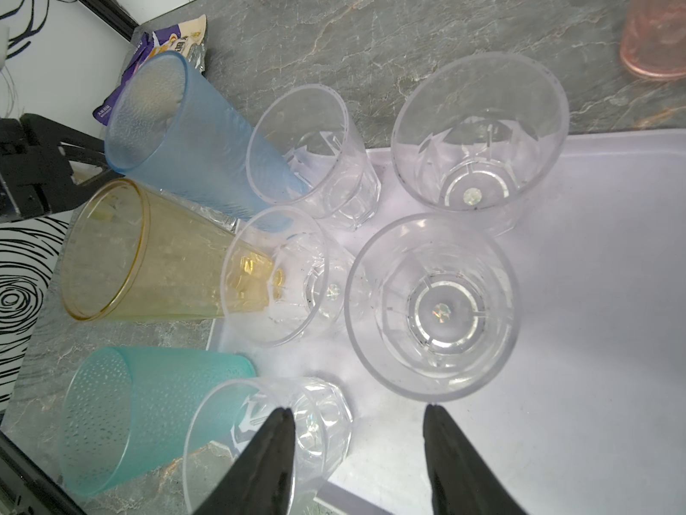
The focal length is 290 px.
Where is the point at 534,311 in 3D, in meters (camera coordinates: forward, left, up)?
(0.189, -0.130, -0.034)

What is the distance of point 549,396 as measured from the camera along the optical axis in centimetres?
17.6

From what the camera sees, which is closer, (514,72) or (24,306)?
(514,72)

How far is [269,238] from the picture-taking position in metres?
0.219

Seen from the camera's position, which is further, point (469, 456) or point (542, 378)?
point (542, 378)

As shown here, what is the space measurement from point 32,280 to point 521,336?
2.540ft

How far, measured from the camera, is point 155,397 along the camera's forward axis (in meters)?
0.187

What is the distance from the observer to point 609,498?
15.4cm

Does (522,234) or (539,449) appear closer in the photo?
(539,449)

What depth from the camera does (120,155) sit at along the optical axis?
0.206 metres

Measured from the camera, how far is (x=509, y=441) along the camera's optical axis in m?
0.181

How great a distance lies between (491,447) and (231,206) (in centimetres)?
25.2

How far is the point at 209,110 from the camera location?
0.192 metres

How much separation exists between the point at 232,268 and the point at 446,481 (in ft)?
0.568

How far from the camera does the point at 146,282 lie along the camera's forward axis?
17.0cm

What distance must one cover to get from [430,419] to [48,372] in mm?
606

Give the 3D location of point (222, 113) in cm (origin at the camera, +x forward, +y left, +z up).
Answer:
(20.5, 8.3, 9.4)
